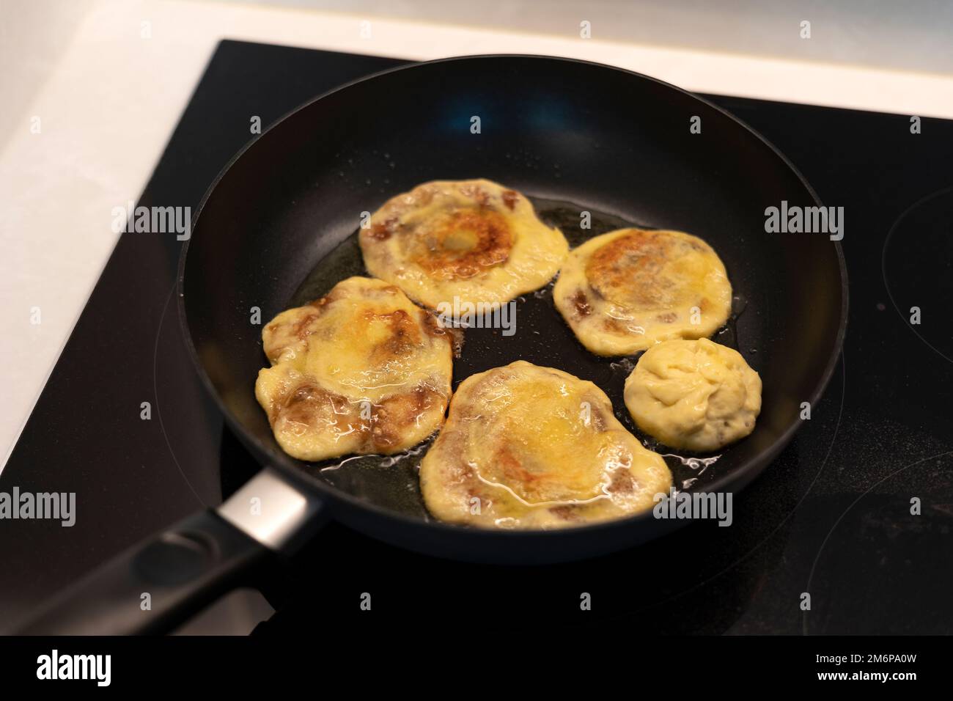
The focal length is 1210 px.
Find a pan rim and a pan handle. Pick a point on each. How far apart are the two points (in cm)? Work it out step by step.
Pan rim: at (471, 530), depth ≈ 41.6 cm
Pan handle: at (186, 564), depth ≈ 40.8 cm
Offset across the image ≈ 9.6 cm
Depth offset = 41.6 − 40.8 = 0.8 cm
Total distance = √(offset across the image² + depth offset²) = √(9.6² + 0.8²) = 9.6 cm
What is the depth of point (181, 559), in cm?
40.9
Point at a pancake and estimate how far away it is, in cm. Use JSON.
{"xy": [536, 454], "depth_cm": 50.0}
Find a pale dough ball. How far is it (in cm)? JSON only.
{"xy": [694, 395], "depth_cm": 49.7}
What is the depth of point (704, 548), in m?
0.475
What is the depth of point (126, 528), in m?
0.483
